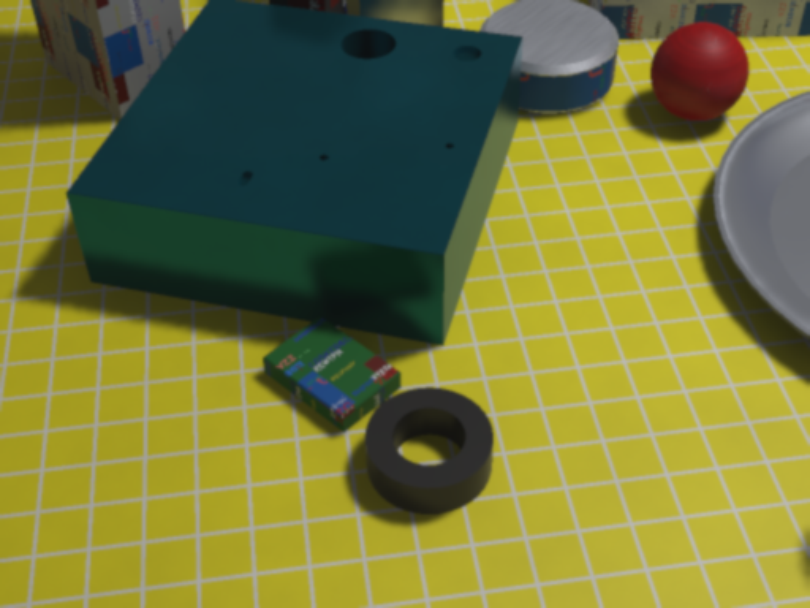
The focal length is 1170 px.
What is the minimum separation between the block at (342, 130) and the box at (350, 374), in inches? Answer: 0.2 inches
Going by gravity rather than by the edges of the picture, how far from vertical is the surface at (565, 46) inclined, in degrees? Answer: 90°
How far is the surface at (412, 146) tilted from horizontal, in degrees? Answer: 0°
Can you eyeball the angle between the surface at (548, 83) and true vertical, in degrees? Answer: 1°
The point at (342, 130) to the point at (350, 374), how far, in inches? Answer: 5.3 inches
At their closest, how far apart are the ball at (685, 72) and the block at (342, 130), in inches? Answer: 3.1 inches
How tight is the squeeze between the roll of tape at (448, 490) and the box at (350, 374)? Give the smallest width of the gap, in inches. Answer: 0.5 inches
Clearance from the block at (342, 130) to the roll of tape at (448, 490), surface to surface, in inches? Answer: 1.7 inches
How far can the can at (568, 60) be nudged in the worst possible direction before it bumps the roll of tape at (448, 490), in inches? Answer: 9.5 inches
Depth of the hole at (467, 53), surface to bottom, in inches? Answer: 0.2 inches
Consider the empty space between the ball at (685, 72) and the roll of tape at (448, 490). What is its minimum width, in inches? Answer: 10.0 inches
